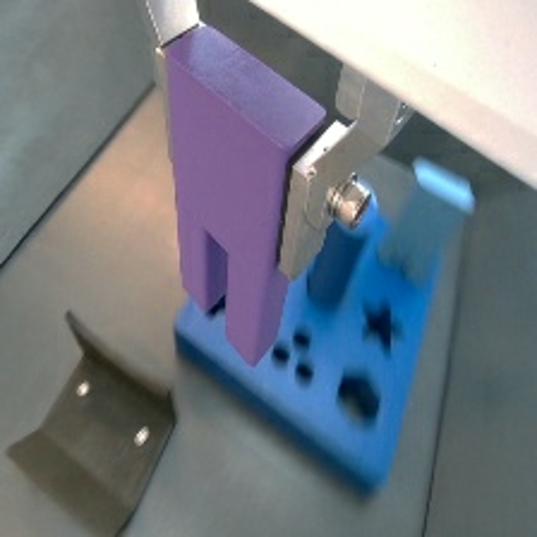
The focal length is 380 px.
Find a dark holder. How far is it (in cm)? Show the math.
Pixel: (99, 447)
Edges: (50, 408), (157, 457)
Apparent size = sqrt((157 - 50)^2 + (457 - 408)^2) = 118 px
Real size ≈ 12.0 cm
Distance from the camera = focal length * real size / apparent size = 380 * 12.0 / 118 = 38.6 cm
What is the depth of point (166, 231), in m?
0.500
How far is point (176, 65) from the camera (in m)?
0.123
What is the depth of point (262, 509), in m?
0.363
